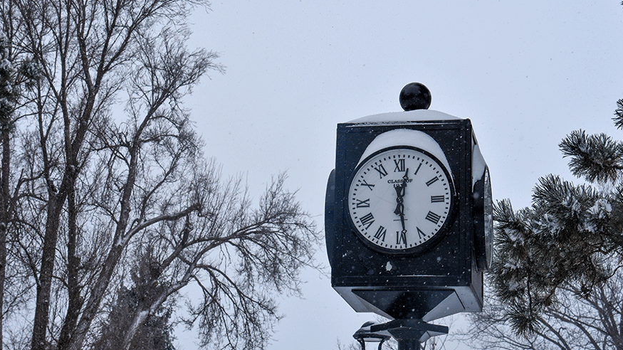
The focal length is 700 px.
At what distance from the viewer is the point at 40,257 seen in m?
10.6

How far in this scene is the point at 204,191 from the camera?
1424 cm

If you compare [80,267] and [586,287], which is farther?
[80,267]

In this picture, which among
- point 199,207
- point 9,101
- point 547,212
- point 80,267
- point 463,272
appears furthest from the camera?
point 199,207

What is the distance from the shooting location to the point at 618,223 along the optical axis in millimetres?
3295

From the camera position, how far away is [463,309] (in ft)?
9.61

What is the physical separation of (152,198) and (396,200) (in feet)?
38.3

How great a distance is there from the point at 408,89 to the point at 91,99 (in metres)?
10.5

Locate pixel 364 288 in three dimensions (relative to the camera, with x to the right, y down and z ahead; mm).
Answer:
(195, 420, 2598)

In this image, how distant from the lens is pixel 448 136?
277cm

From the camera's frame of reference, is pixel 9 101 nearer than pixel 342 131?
No

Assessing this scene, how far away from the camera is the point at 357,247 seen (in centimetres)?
267

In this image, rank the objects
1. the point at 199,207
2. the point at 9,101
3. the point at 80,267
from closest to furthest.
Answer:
1. the point at 9,101
2. the point at 80,267
3. the point at 199,207

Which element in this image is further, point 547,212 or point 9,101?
point 9,101

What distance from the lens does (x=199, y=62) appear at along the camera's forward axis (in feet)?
47.4

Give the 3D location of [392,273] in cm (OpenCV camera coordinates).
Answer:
(30, 36, 258)

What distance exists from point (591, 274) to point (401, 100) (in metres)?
1.55

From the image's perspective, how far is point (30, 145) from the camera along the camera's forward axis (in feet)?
38.2

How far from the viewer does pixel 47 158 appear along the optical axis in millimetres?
11472

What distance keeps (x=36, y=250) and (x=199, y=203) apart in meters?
4.00

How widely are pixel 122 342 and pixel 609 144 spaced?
897 centimetres

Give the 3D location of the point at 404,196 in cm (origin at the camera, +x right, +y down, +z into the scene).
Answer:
(36, 8, 267)

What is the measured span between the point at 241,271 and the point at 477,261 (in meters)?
12.0
